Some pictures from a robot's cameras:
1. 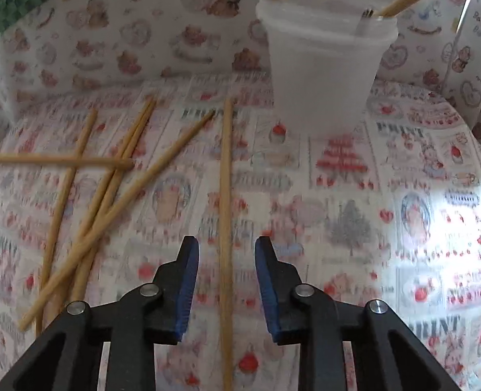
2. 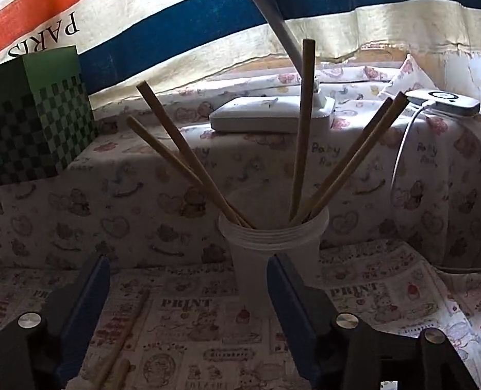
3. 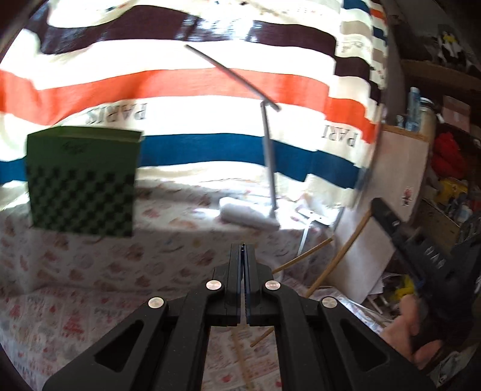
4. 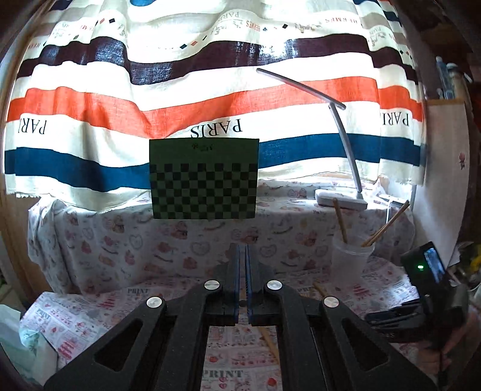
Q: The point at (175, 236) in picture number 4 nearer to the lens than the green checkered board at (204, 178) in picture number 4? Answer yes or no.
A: no
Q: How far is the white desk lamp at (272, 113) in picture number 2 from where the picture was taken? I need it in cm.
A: ~30.8 cm
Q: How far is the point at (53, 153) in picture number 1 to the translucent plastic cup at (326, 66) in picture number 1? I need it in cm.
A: ~26.9 cm
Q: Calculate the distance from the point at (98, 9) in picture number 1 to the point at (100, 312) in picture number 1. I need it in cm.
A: ~25.9 cm
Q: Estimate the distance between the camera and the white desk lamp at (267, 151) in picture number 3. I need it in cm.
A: ~34.3 cm
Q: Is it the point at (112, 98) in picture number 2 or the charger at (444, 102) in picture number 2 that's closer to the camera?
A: the charger at (444, 102) in picture number 2
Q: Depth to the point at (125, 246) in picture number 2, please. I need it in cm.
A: ~35.6 cm
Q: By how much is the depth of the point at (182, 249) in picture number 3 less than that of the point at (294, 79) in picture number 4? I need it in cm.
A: 7.3 cm
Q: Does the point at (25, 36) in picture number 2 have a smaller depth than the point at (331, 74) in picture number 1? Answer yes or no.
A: no
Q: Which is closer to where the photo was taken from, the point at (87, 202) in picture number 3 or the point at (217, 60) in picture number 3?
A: the point at (87, 202) in picture number 3
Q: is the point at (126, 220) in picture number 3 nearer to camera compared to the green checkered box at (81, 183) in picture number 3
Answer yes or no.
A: no
